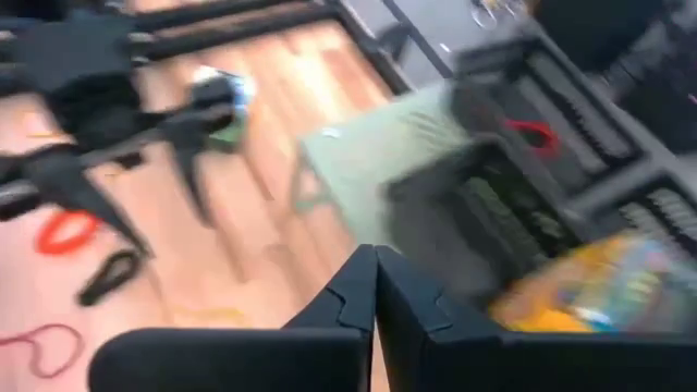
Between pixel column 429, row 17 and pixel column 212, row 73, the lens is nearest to pixel column 212, row 73.
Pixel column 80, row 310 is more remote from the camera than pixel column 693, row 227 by 6.2 centimeters.
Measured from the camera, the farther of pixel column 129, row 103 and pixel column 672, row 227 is pixel column 672, row 227.
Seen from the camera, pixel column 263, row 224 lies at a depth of 41.2 centimeters.
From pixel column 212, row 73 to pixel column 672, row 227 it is 51.4 centimeters.
